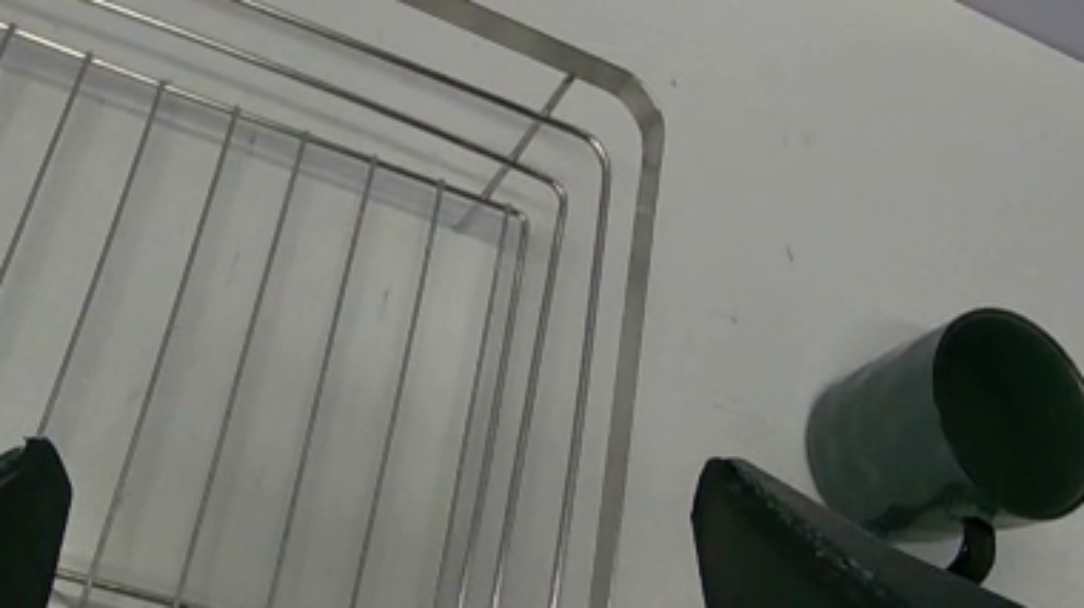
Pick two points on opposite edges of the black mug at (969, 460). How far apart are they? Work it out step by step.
True span ≈ 8.4 cm
Endpoints: (890, 355), (1017, 523)
Span in pixels = sqrt((1017 - 890)^2 + (523 - 355)^2) = 211 px
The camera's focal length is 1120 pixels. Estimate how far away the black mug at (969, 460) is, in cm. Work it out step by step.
Depth = focal length * true span / span in pixels = 1120 * 8.4 / 211 = 44.6 cm
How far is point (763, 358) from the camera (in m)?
0.53
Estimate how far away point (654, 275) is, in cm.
52.3
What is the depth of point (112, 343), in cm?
42.3
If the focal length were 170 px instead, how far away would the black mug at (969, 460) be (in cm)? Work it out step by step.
Depth = focal length * true span / span in pixels = 170 * 8.4 / 211 = 6.8 cm
